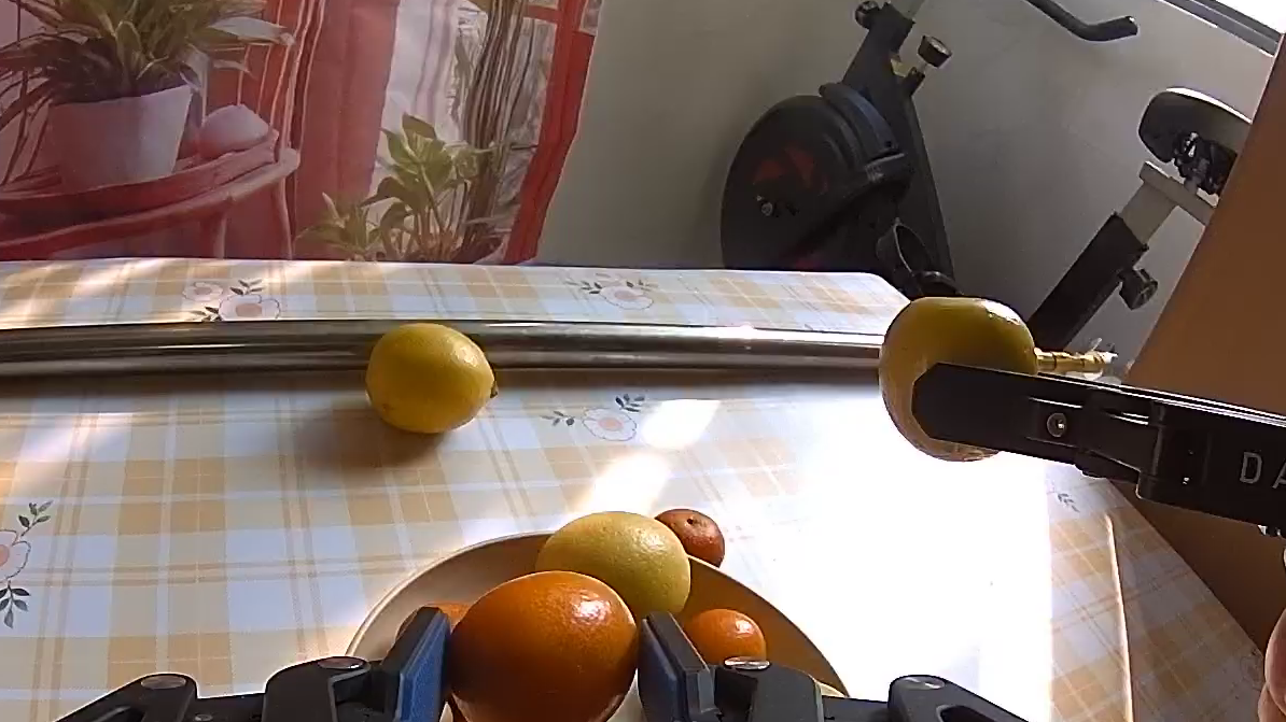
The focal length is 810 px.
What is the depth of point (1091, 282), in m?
0.848
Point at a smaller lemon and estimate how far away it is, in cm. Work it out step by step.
Position in the image: (425, 377)
Edge pixels: (365, 378), (493, 378)
Apparent size = 493 - 365 = 128 px
Physical size ≈ 6.3 cm
Depth = focal length · physical size / apparent size = 810 · 6.3 / 128 = 39.9 cm
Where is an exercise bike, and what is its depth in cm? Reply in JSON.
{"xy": [826, 187], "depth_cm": 129.6}
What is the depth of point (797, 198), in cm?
136.8
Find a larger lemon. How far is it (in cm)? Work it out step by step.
Position in the image: (629, 552)
Edge pixels: (561, 527), (689, 588)
Apparent size = √((689 - 561)² + (588 - 527)²) = 142 px
Physical size ≈ 5.4 cm
Depth = focal length · physical size / apparent size = 810 · 5.4 / 142 = 30.8 cm
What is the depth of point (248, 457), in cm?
36.7
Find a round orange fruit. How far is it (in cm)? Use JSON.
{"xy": [545, 653], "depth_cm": 13.3}
